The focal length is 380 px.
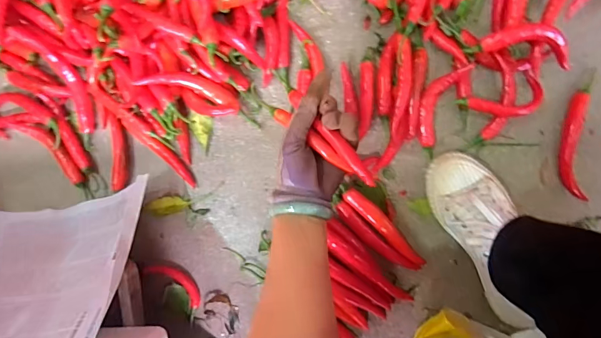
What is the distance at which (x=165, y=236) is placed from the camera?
56.2 centimetres

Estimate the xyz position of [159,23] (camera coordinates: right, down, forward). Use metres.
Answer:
(-0.178, -0.185, 0.478)

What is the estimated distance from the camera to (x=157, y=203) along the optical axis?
556 mm

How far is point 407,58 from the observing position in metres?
0.50

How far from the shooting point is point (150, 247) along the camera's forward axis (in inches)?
22.24

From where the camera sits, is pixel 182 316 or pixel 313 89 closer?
pixel 313 89

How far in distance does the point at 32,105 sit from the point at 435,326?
0.62 meters

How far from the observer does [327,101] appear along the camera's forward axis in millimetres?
383

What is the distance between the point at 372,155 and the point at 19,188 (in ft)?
1.79

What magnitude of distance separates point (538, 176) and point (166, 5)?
0.54 meters

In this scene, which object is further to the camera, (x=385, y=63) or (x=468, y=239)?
(x=385, y=63)

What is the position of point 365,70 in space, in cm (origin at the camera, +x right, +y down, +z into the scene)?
(8.8, -13.3, 50.7)

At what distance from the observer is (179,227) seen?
1.834ft

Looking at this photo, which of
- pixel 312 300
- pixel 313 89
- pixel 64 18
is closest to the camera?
pixel 312 300

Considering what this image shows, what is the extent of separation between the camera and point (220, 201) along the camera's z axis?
1.814ft

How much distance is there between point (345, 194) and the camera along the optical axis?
0.52m

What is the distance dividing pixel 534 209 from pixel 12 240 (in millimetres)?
731

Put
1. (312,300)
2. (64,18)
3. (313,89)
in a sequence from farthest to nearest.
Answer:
1. (64,18)
2. (313,89)
3. (312,300)

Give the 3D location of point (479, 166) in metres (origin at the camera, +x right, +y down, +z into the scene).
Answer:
(0.230, -0.003, 0.485)

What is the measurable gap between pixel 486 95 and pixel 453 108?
0.05 metres

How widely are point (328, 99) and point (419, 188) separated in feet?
0.70

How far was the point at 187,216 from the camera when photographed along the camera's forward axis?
0.56 meters

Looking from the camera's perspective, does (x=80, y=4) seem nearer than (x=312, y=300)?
No
